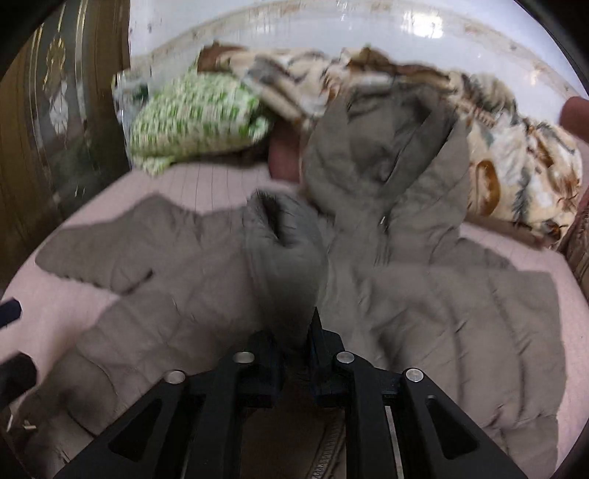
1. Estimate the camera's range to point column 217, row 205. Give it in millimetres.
418 millimetres
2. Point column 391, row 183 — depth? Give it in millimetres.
340 millimetres
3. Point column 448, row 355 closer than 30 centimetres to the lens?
yep
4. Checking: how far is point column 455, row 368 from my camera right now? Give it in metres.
0.129 metres
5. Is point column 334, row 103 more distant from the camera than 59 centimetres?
nope
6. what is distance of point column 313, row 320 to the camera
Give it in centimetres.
10.6 centimetres
